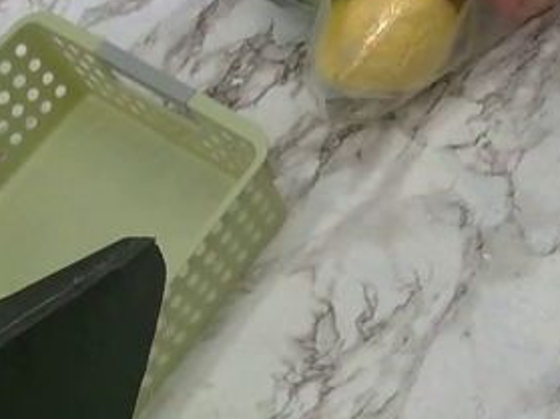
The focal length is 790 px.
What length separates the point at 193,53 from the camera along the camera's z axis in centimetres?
59.9

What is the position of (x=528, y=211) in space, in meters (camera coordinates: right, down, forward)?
(0.155, 0.001, 0.475)

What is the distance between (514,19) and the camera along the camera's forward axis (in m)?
0.512

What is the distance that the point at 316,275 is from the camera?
496 millimetres

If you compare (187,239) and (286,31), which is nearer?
(187,239)

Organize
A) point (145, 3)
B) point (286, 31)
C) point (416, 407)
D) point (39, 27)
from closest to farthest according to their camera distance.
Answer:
point (416, 407), point (39, 27), point (286, 31), point (145, 3)

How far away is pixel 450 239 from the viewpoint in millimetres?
482

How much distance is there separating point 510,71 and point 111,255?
1.427ft

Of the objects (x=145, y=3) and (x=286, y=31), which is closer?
(x=286, y=31)

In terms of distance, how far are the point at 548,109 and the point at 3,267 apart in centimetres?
37.7

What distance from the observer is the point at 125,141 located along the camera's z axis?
0.578m

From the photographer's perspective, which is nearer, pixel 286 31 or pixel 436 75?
pixel 436 75

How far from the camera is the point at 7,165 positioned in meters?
0.579

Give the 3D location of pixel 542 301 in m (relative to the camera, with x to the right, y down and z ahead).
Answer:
(0.155, 0.055, 0.450)

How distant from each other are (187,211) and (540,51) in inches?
10.40

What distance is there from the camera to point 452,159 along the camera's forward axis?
1.656 feet

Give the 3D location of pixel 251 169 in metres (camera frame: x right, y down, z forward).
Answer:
(-0.014, -0.023, 0.445)

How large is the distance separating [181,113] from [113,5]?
0.190 m

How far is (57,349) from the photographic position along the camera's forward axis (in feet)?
0.380

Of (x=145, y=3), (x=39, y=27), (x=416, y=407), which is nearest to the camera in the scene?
(x=416, y=407)

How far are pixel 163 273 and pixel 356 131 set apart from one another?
38.5 cm

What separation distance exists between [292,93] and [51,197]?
18.0cm

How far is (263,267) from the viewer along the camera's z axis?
0.509 m
